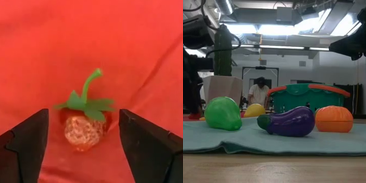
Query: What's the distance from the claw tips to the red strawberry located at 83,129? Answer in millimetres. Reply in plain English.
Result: Distance from the fingertips to the red strawberry located at 83,129: 8 millimeters.
